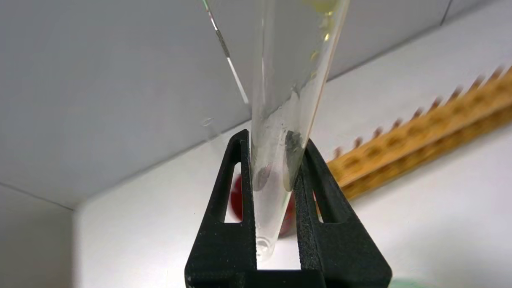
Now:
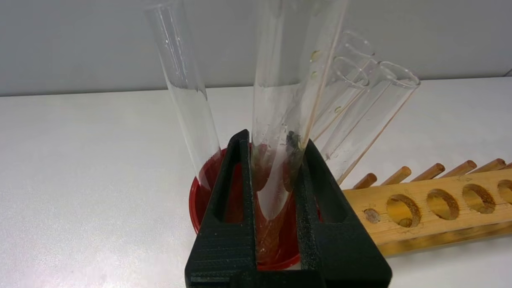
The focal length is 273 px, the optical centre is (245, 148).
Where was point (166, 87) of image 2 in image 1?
[204, 140]
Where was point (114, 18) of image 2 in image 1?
[164, 122]
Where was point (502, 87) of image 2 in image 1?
[443, 36]
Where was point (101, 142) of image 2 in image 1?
[183, 186]
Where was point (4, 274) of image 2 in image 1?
[168, 264]
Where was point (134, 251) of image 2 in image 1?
hidden
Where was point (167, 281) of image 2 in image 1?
hidden
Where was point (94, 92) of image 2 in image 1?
[168, 159]
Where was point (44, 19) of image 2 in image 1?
[134, 138]
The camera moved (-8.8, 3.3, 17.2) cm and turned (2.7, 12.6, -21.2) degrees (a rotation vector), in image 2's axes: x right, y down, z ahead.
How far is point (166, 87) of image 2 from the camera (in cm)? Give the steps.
Same point in image 1: (204, 140)
Lens distortion: small
With the camera's turn undone = (204, 140) rotated by (-2.7, -12.6, 21.2) degrees = (145, 126)
Shift in y = 126 - 87 = 39 px
Pixels from centre = 126 - 148 = -22 px
Depth = (focal length · move down - pixels from centre · move ahead) / shift = (273 · 3.3 - (-22) · 17.2) / 39 = (900.9 - (-378.4)) / 39 = 1279.3 / 39 = 32.8 cm
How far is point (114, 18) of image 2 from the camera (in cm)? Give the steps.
Same point in image 1: (164, 122)
Lens distortion: small
With the camera's turn undone = (164, 122) rotated by (-2.7, -12.6, 21.2) degrees = (110, 91)
Shift in y = 91 - 18 = 73 px
Pixels from centre = 91 - 148 = -57 px
Depth = (focal length · move down - pixels from centre · move ahead) / shift = (273 · 3.3 - (-57) · 17.2) / 73 = (900.9 - (-980.4)) / 73 = 1881.3 / 73 = 25.8 cm
